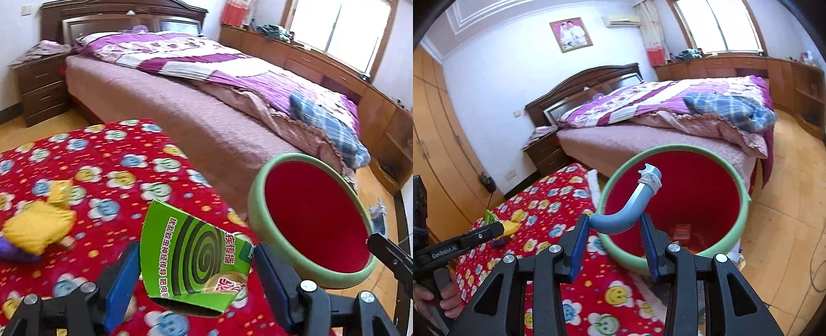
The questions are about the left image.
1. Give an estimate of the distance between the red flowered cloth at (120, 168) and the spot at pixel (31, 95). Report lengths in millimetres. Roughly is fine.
They're about 1540 millimetres apart.
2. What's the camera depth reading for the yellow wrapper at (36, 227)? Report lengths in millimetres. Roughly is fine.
Roughly 159 millimetres from the viewpoint.
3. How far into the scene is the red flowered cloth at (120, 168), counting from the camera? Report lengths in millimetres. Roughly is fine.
The depth is 300 millimetres.
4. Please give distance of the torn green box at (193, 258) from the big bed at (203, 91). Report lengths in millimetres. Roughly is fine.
It comes to 916 millimetres.
